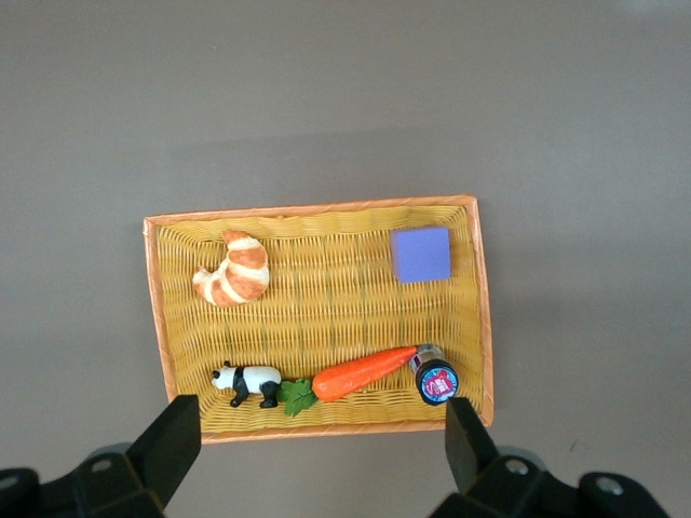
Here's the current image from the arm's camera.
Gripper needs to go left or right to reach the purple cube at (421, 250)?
Right.

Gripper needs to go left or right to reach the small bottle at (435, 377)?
Right.

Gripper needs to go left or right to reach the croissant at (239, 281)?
Left.

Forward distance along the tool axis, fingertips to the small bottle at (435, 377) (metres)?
Approximately 0.306 metres.

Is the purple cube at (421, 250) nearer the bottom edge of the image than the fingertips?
No.

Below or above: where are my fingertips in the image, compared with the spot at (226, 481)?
Above.

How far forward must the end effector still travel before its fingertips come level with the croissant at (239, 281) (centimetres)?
Approximately 34.3 centimetres.

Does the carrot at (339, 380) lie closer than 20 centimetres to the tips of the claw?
No.

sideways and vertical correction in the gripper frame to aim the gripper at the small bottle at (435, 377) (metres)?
Right 0.109 metres / down 0.095 metres.

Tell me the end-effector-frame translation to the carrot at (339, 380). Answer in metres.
Left 0.002 metres / down 0.119 metres / forward 0.360 metres.

